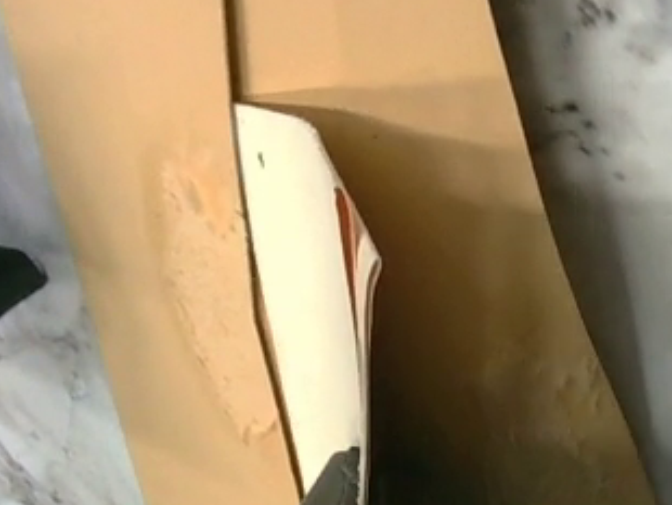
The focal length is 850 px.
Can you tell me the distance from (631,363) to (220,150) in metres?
0.083

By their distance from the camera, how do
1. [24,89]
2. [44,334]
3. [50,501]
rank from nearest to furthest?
[24,89], [44,334], [50,501]

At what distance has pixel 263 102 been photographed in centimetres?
13.9

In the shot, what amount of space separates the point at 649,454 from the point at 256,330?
0.277 ft

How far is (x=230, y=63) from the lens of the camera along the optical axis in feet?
0.467

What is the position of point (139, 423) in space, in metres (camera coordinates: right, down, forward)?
(-0.054, 0.048, 0.238)

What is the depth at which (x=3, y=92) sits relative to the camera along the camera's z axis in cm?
22.5

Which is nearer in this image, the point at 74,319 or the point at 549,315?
the point at 549,315

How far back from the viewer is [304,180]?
134mm

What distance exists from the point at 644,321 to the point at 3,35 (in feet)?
0.562

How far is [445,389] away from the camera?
0.127 meters

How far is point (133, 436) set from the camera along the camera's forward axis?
0.809 ft

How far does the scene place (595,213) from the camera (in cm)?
9.9

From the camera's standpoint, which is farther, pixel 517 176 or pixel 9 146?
pixel 9 146

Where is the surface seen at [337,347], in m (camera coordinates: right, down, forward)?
(0.000, 0.016, 0.145)

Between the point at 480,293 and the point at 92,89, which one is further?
the point at 92,89

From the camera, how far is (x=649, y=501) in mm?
106

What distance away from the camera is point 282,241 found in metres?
0.148

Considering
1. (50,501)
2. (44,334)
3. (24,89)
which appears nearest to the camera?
(24,89)

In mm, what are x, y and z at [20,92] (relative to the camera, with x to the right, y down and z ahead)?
(-75, -38, 217)

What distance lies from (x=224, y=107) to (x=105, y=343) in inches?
4.31

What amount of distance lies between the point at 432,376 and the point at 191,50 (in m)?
0.068
